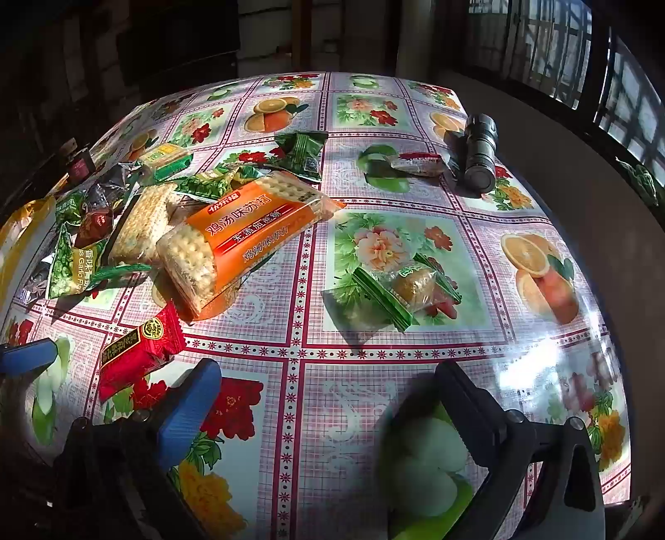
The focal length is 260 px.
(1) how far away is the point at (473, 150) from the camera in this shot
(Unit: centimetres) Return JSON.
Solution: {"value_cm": 22.7}
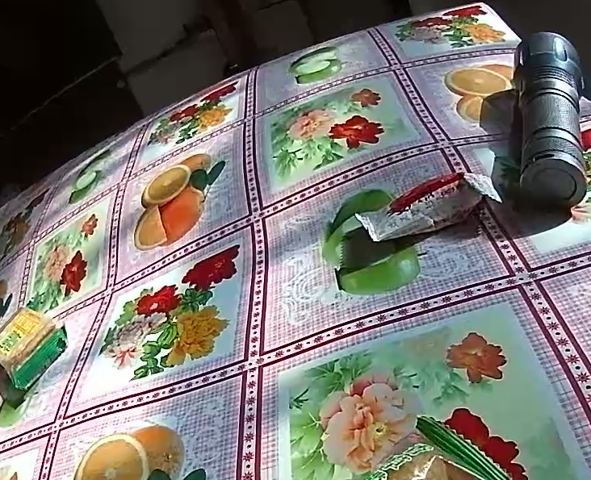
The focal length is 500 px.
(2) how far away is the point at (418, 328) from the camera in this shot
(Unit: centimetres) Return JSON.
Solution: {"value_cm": 19.4}
